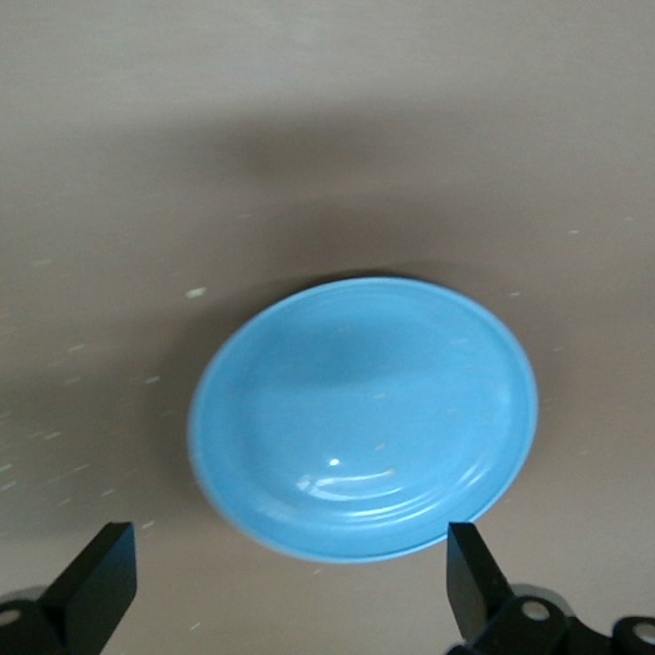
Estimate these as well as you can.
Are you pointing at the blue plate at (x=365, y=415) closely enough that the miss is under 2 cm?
no

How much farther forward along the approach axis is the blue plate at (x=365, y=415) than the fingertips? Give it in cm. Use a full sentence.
The along-axis distance from the fingertips to the blue plate at (x=365, y=415) works out to 15.9 cm.

